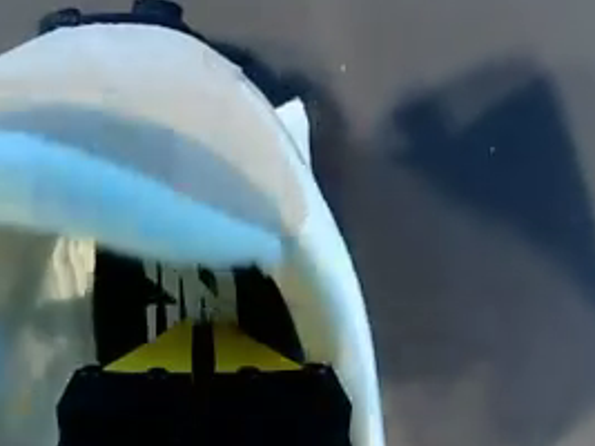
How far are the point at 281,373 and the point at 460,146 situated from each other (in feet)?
0.369

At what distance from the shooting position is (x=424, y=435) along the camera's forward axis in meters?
0.180

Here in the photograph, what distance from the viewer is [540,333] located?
0.180 meters

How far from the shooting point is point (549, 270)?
0.176 m

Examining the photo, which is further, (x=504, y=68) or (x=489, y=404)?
(x=489, y=404)

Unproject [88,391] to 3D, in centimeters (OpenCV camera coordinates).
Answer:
(-3.4, 3.1, 7.3)

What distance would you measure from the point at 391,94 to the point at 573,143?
0.280 feet

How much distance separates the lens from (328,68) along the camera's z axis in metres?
0.151

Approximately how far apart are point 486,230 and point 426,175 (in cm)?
3.4

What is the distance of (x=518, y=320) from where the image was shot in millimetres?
177

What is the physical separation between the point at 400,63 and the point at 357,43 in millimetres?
17

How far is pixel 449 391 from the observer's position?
0.583 feet

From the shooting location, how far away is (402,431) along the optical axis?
0.178 meters

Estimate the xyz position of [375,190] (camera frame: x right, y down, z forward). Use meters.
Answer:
(0.027, -0.010, 0.160)

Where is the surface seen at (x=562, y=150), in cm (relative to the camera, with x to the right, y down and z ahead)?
(10.9, -2.4, 16.9)

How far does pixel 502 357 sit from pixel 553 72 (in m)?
0.115

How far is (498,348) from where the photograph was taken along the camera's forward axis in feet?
0.584

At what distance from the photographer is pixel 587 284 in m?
0.181

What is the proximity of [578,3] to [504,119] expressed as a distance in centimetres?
6.8

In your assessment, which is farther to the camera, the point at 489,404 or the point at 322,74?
the point at 489,404
